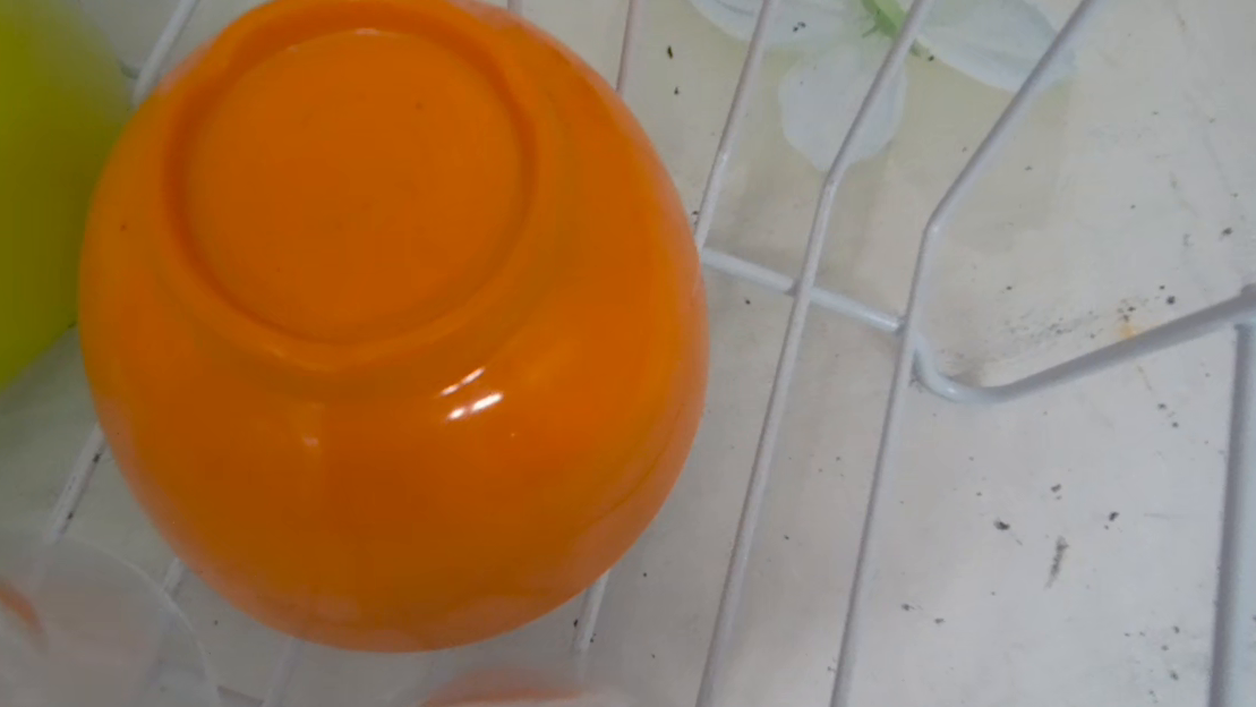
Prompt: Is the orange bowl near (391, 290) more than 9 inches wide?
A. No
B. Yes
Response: A

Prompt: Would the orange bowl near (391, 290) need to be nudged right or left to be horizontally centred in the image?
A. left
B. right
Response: B

